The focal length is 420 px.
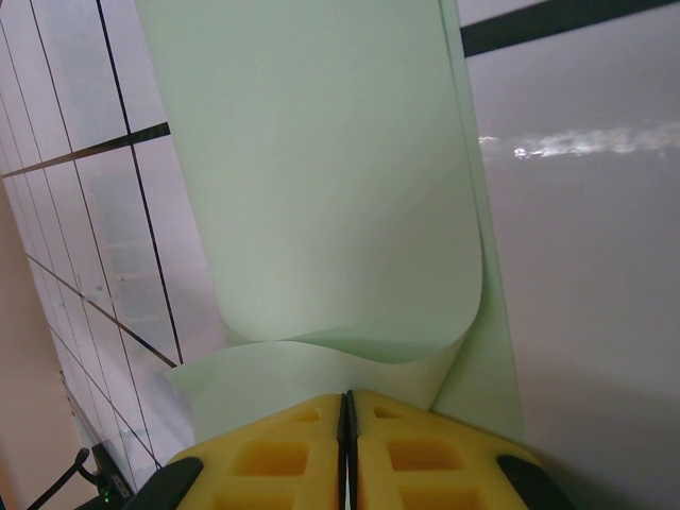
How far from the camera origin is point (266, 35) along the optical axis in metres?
0.085

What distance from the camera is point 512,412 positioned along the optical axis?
0.066 m

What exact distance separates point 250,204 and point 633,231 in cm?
8.2

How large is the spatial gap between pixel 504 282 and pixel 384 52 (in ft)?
0.131

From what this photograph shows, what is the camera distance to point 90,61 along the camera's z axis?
16.9 centimetres

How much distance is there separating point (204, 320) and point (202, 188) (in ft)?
0.168

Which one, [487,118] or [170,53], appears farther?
[170,53]

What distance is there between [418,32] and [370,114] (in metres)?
0.015

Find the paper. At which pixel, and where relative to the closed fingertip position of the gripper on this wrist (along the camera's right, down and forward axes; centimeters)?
(320,191), offset (-0.6, -4.8, -0.8)

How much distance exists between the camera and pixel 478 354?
0.222 ft

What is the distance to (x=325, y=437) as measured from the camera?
69mm

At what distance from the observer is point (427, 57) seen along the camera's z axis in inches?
2.39

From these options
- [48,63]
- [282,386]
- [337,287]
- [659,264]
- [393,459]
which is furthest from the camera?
[48,63]

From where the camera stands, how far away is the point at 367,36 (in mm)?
68

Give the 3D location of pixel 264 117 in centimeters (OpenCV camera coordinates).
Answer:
(-1.7, -3.1, 9.3)

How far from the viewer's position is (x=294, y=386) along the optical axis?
0.109 metres

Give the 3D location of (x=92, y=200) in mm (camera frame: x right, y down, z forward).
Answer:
(-132, -32, 223)

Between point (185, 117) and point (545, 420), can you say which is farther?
point (185, 117)
